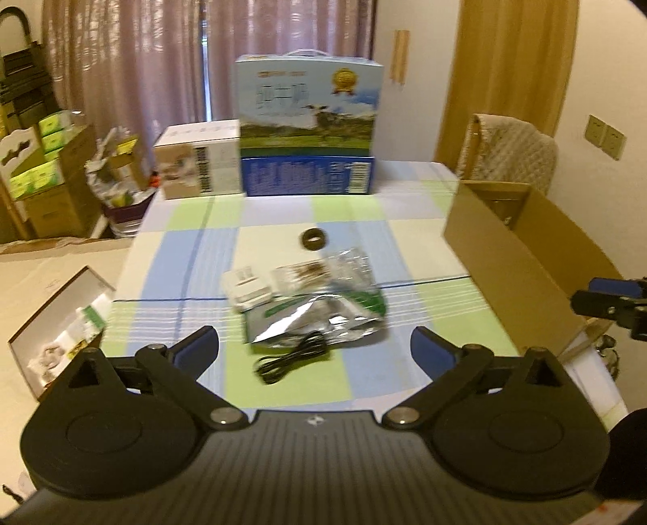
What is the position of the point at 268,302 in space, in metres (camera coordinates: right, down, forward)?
(-0.066, 0.066, 0.423)

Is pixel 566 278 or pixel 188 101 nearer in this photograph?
pixel 566 278

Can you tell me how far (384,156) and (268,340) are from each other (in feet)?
3.772

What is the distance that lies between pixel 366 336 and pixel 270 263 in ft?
0.648

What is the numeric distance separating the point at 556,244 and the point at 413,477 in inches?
24.96

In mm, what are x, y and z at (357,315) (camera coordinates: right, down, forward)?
(53, 74, 371)

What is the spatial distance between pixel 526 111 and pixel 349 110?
68.5cm

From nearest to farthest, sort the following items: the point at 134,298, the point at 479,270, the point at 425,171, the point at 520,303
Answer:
the point at 520,303 < the point at 134,298 < the point at 479,270 < the point at 425,171

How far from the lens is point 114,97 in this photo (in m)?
1.215

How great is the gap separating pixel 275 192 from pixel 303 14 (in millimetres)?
1142

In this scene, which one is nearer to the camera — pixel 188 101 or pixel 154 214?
pixel 154 214

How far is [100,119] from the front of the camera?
1269 mm

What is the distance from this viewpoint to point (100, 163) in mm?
904

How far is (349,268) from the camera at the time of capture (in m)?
0.428

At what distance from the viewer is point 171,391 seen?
6.6 cm

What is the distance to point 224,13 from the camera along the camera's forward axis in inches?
41.73

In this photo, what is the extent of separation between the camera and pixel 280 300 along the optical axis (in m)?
0.413

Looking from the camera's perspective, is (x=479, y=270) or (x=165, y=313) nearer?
(x=165, y=313)

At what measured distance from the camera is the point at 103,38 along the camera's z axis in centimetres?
97.0

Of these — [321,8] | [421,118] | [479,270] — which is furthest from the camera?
[321,8]

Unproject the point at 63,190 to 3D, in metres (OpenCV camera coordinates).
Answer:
(-0.921, -0.242, 0.800)

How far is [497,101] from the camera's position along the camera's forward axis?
70.6 centimetres

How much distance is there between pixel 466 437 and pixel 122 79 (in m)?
1.826
